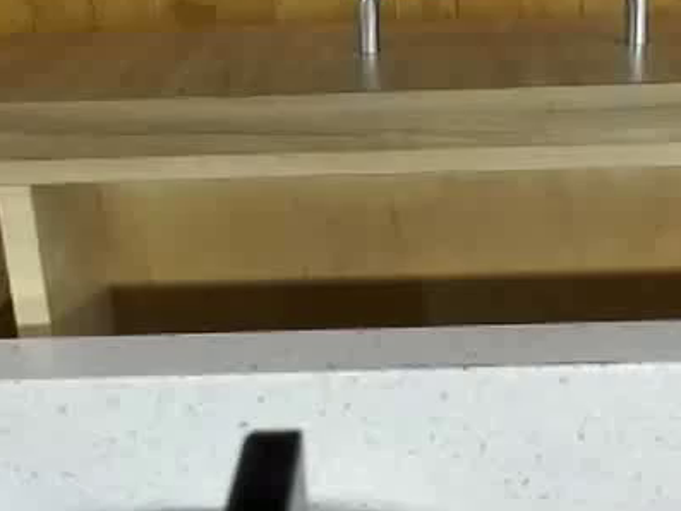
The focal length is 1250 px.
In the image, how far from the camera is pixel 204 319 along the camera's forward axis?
1.845 ft

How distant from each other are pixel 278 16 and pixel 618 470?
874 millimetres

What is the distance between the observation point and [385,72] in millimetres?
446

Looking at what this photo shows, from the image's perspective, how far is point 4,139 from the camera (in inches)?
16.89

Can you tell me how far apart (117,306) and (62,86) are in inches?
5.49

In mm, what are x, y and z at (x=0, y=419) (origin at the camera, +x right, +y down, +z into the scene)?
(-110, 54, 412)

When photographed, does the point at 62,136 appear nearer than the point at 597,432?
No

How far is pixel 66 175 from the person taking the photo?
17.68 inches

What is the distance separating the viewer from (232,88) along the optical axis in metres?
0.437

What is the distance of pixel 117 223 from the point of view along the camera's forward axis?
1.808 ft

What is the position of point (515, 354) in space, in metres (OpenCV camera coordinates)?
(0.057, 0.032, 0.403)

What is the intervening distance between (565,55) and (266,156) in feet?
0.389

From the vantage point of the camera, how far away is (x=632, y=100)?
41.2cm

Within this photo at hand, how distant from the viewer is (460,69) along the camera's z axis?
447 millimetres

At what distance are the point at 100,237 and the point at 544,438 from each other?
23.0cm

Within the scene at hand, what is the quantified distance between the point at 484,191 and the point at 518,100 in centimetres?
12.1

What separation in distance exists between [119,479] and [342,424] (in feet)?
0.254

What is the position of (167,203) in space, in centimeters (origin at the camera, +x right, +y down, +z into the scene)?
(-7.4, -2.2, 54.7)

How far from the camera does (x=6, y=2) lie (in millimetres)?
1227
